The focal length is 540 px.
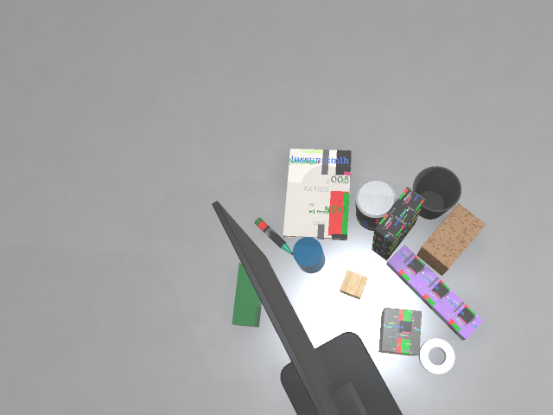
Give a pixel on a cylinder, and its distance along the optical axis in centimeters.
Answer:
(308, 254), 99.8 centimeters

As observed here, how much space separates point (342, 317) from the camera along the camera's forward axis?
3.406ft

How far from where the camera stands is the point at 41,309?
1.132 metres

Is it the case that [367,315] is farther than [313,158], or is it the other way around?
[313,158]

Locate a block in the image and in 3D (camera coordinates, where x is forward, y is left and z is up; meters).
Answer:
[245,302], at (1.039, 0.058, -0.180)

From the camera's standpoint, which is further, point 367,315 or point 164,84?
point 164,84

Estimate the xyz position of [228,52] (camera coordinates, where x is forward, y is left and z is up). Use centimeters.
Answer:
(123.5, 10.8, 35.1)

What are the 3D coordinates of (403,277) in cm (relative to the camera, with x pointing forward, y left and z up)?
(101.3, -23.9, -13.3)

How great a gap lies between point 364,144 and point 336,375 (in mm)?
466

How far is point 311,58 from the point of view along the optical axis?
1201mm

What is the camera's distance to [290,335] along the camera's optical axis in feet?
2.153

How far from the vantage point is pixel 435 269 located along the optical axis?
1024 millimetres

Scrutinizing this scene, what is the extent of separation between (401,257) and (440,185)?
16.2 centimetres

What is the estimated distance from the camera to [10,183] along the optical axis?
122.1 cm

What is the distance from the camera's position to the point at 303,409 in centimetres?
99.4

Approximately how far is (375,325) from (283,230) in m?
0.257

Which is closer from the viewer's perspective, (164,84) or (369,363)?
(369,363)

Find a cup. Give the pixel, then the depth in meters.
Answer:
(437,191), 1.066 meters

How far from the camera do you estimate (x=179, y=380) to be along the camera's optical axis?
105.2cm

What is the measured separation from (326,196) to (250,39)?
16.51 inches
